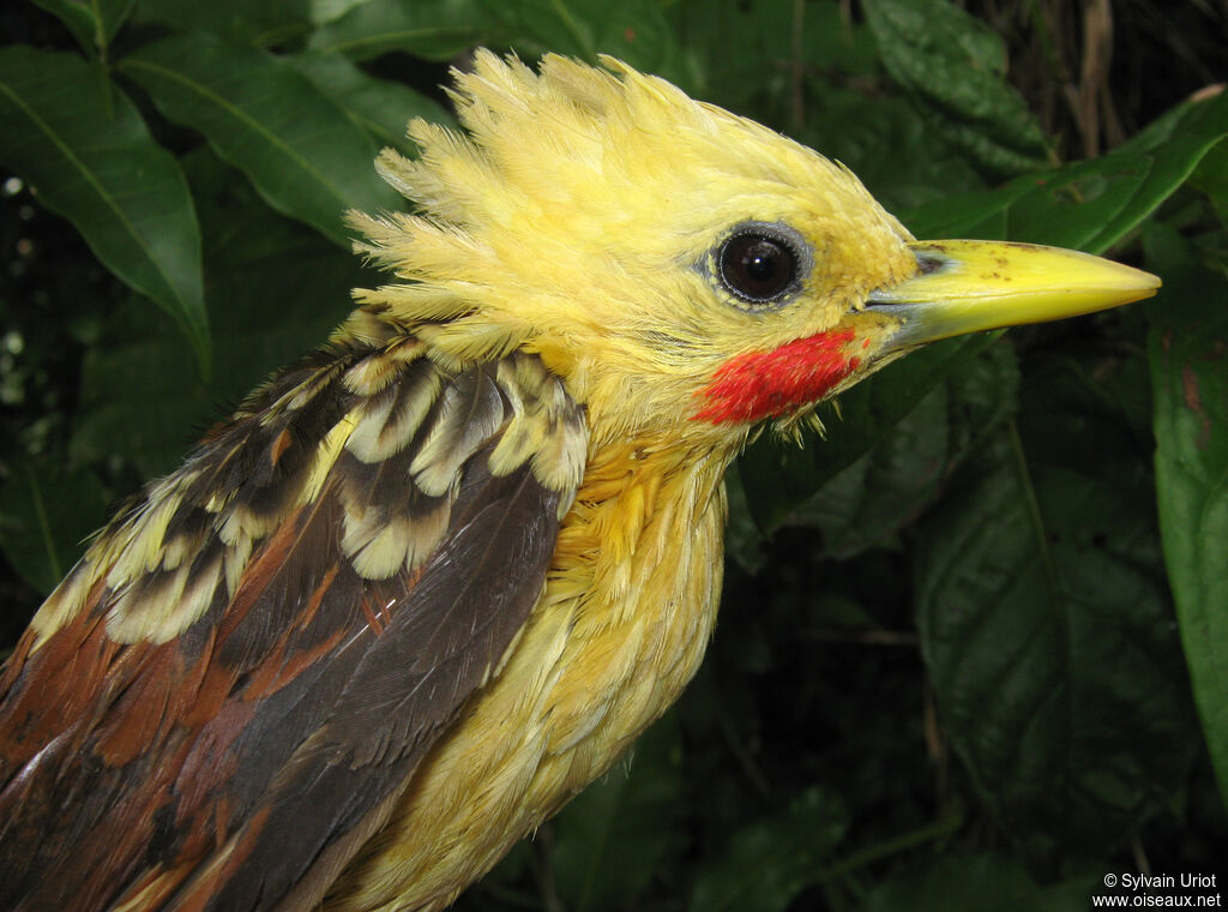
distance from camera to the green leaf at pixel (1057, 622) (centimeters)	22.0
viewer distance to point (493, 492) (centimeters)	15.7
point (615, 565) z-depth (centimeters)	16.5
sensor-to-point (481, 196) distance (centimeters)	17.0
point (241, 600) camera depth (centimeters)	15.7
